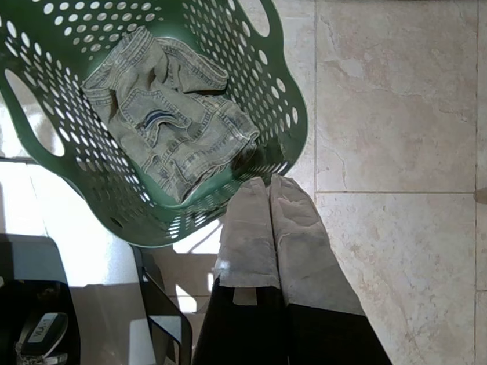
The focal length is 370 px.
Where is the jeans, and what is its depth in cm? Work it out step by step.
Pixel: (171, 126)
Opposite edges: (119, 42), (221, 169)
Apparent span = √((221 − 119)² + (169 − 42)²) = 163 px
True span ≈ 31.0 cm
Depth = focal length × true span / apparent span = 370 × 31.0 / 163 = 70.4 cm
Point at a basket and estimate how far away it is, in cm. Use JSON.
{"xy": [68, 39], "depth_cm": 60.4}
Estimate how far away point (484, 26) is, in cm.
76.1
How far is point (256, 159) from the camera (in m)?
0.676
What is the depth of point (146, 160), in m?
0.711
